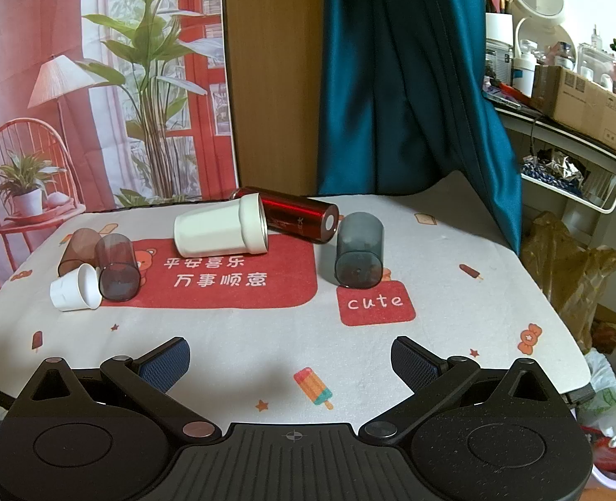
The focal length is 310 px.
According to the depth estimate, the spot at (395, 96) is 49.0 centimetres from the camera.
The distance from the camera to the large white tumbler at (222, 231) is 42.5 centimetres.
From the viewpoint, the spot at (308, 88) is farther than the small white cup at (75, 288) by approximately 25.6 centimetres.
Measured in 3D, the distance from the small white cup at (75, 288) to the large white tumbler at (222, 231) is 22.6 centimetres.
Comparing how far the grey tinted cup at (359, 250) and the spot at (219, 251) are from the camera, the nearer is the grey tinted cup at (359, 250).
